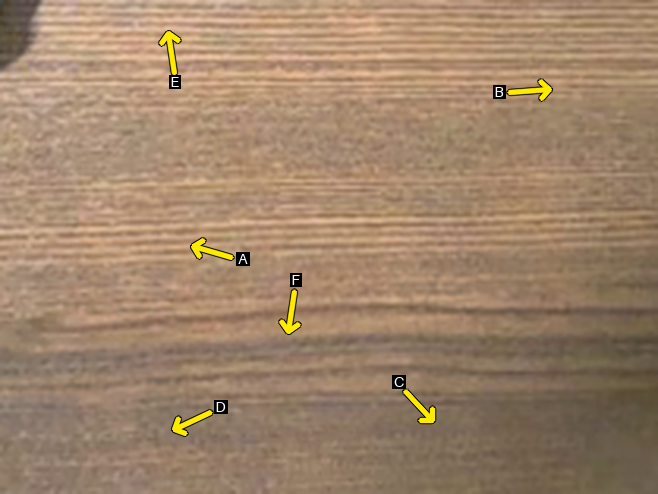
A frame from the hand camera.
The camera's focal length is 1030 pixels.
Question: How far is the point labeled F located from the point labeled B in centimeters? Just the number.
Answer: 10.7

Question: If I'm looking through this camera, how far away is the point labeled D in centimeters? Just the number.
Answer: 32.0

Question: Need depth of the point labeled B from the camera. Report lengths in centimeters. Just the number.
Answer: 30.7

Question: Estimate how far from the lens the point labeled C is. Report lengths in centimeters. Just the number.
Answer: 32.6

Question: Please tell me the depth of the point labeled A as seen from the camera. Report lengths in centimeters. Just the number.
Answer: 30.9

